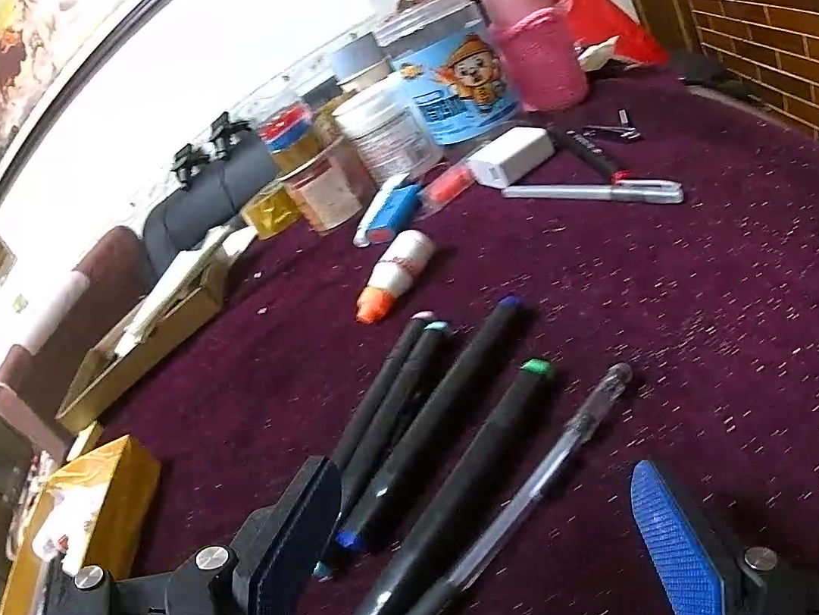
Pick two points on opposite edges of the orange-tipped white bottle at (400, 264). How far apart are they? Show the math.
True size: about 7.4 cm
Edge pixels: (362, 322), (422, 233)
Size in the image = sqrt((422 - 362)^2 + (322 - 233)^2) = 107 px
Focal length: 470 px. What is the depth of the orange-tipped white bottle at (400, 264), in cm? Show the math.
Depth = focal length * true size / size in the image = 470 * 7.4 / 107 = 32.5 cm
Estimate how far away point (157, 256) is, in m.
1.464
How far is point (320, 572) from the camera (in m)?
0.186
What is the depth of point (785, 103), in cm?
78.5
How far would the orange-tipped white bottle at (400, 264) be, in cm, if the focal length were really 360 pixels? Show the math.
Depth = focal length * true size / size in the image = 360 * 7.4 / 107 = 24.9 cm
